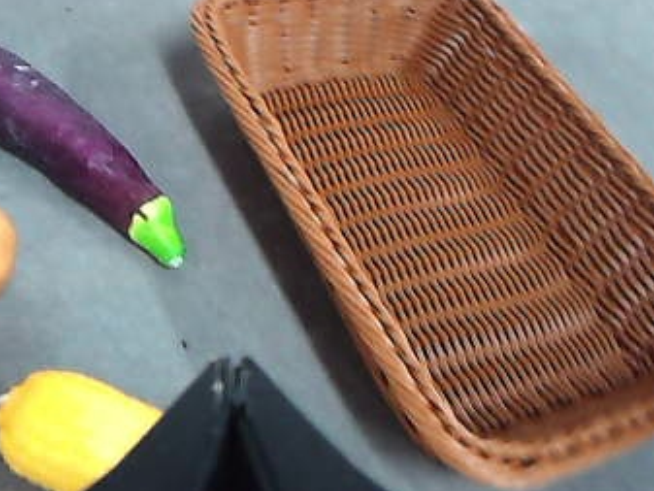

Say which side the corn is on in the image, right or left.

Left.

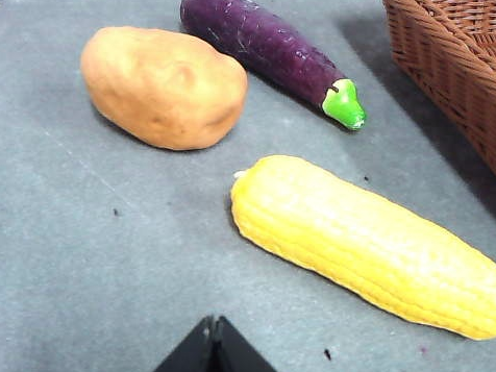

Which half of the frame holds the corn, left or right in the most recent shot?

Right.

